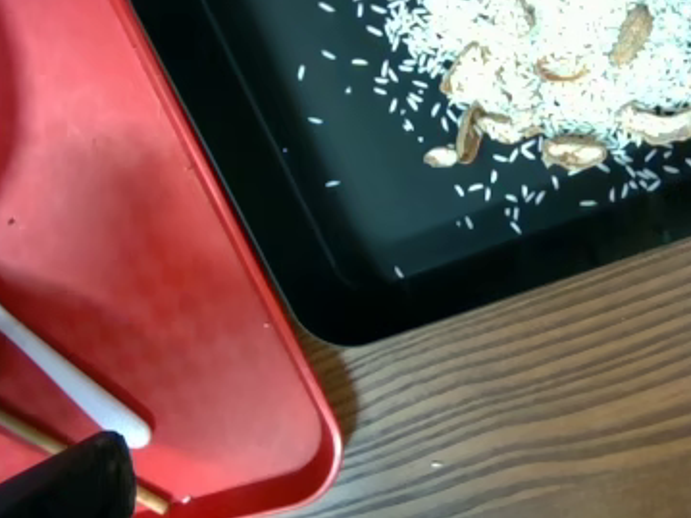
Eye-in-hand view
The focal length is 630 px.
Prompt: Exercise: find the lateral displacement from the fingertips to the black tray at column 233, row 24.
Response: 8.7cm left.

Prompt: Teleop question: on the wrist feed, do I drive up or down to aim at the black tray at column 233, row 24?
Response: Up.

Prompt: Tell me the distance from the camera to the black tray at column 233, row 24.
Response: 27.0cm.

